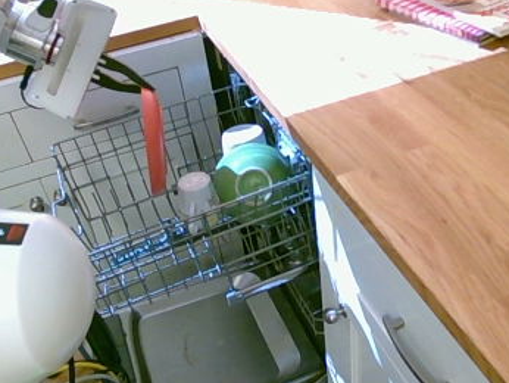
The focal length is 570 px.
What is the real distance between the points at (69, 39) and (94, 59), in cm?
4.8
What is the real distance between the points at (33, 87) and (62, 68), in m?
0.057
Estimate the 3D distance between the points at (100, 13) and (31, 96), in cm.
17.6
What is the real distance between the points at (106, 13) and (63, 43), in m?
0.083
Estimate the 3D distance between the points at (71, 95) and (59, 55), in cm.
6.5
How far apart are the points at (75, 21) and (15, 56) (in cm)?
10.7
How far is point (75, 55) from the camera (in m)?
0.911
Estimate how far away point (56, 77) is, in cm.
92.0
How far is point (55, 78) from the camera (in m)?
0.921
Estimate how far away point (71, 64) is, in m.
0.915
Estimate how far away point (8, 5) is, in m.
0.798
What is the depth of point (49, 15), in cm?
86.9
